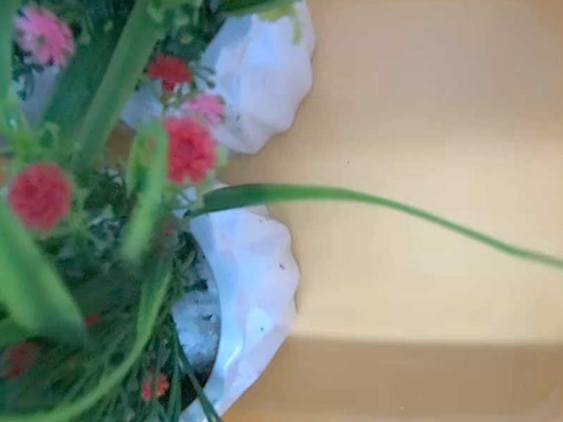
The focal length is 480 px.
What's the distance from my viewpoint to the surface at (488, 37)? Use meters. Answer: 0.208 meters
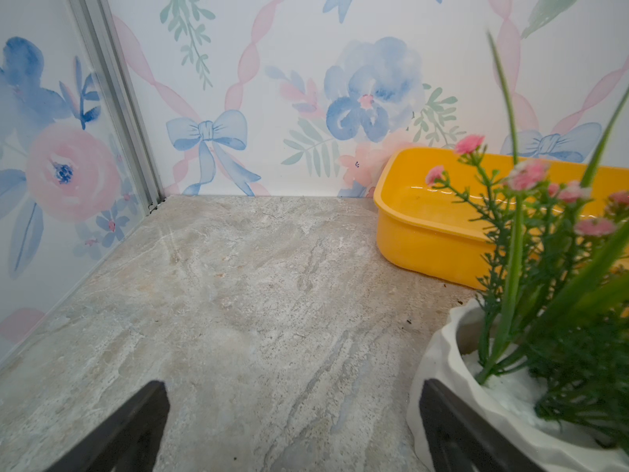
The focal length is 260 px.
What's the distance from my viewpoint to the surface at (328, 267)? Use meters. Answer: 0.313 meters
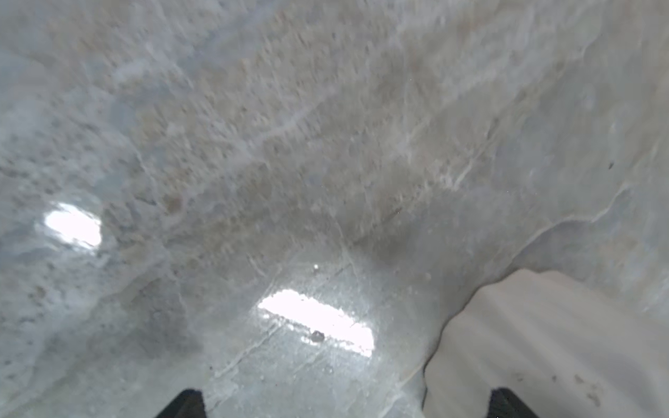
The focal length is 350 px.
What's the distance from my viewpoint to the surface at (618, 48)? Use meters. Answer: 0.128 meters
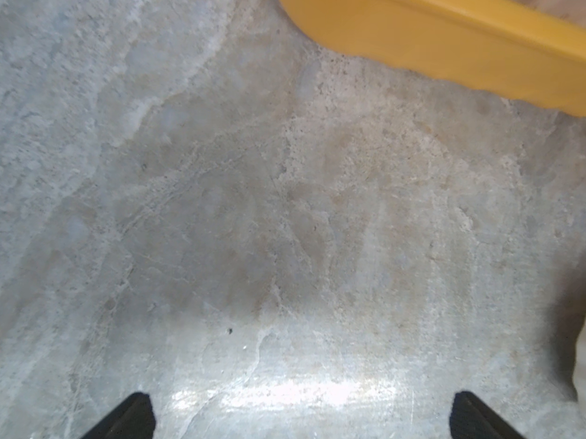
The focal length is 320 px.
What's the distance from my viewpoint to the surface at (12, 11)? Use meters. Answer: 0.131 meters
